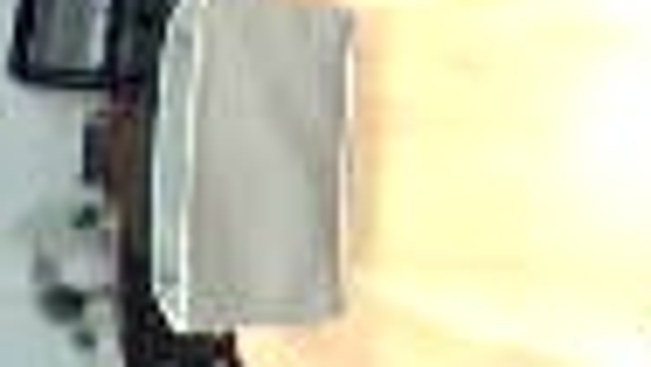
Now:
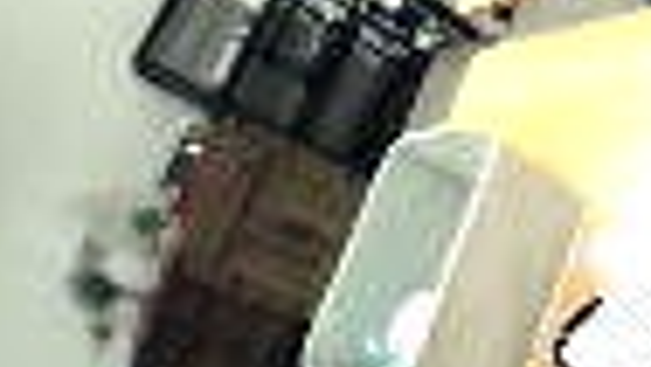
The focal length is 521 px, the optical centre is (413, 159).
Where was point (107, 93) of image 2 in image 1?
[2, 111]
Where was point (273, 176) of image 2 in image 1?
hidden
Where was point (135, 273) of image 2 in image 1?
[96, 272]
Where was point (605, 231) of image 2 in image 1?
[373, 37]
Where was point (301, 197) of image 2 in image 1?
hidden
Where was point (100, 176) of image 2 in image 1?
[26, 194]
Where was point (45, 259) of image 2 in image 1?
[7, 294]
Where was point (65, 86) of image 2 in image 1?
out of view
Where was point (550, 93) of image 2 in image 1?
out of view
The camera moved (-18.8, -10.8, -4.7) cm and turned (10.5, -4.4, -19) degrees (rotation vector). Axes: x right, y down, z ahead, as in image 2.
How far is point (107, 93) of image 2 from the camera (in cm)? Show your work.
In image 1: (2, 111)
Lens distortion: too large to triangulate
Depth ~ 242.1 cm
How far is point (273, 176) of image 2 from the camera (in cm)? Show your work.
In image 1: hidden, so can't triangulate
Depth ~ 247.8 cm
